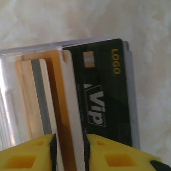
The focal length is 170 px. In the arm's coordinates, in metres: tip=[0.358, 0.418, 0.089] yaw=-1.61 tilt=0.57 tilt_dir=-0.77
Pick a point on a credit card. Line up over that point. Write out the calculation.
Credit card: pixel (72, 101)
Going straight down, the gripper lands at: (61, 133)
Offset right in the image ≈ 0.005 m
Offset up in the image ≈ 0.020 m
Image right, in the arm's axes = (cos(yaw), sin(yaw)) = (cos(-1.61), sin(-1.61)) = (-0.039, -0.999)
Image up, in the arm's axes = (-sin(yaw), cos(yaw)) = (0.999, -0.039)
Move = offset right × image right + offset up × image up = 0.005 × (-0.039, -0.999) + 0.020 × (0.999, -0.039) = (0.020, -0.006) m
Goal = tip + move = (0.358, 0.418) + (0.020, -0.006) = (0.378, 0.412) m
Length of the move = √(0.020² + (-0.006)²) = 0.021 m
Lined up before the move (within 0.02 m)? 0.021 ≥ 0.02, so no
